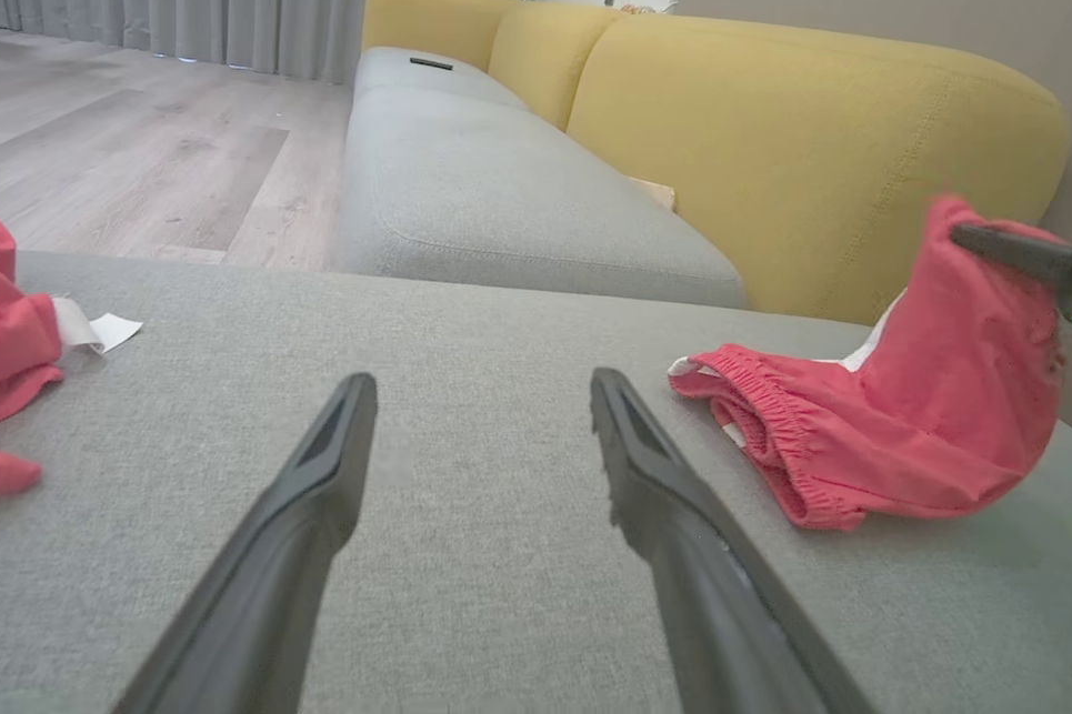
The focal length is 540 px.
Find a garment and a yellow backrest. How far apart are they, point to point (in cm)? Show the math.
Garment: pixel (903, 429), depth: about 29.6 cm
Yellow backrest: pixel (804, 129), depth: about 77.2 cm
Difference across the image: about 42.5 cm
Depth difference = 77.2 - 29.6 = 47.6 cm
Distance = sqrt(difference across the image^2 + depth difference^2) = sqrt(42.5^2 + 47.6^2) = 63.8 cm
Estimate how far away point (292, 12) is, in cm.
323.4
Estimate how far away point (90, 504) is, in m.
0.211
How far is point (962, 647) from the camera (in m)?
0.241
